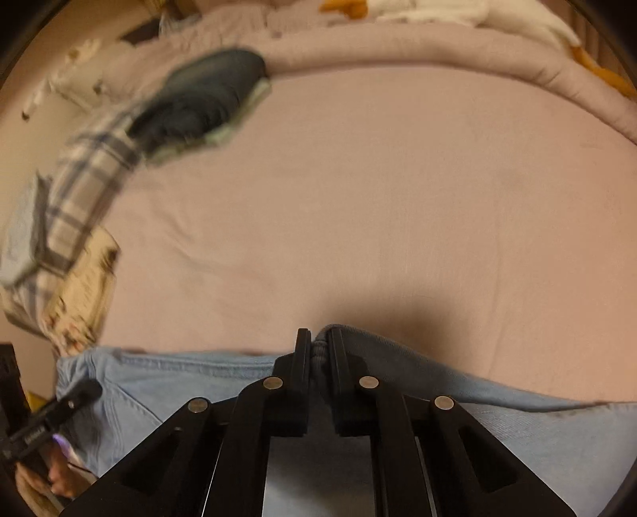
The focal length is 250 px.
Input: The point at (139, 238) — depth in centimetres?
Output: 27
Input: What depth would a depth sensor at the camera report for the point at (149, 290) in centimetres?
Output: 22
Input: What's the spatial distance between the point at (384, 230) and the point at (139, 238) in centimetres?
Output: 31
Input: How much extra depth does the point at (118, 167) have over the point at (384, 230) in centimetres?
Output: 20
Input: Does the point at (363, 80) lie farther from the camera than the point at (359, 300)?
Output: Yes.
Input: What's the z-distance of the point at (141, 127) from the camera in centimetres?
Output: 28
Input: Give an estimate of the distance between the point at (118, 167) and the point at (149, 290). [centimetres]
Output: 39
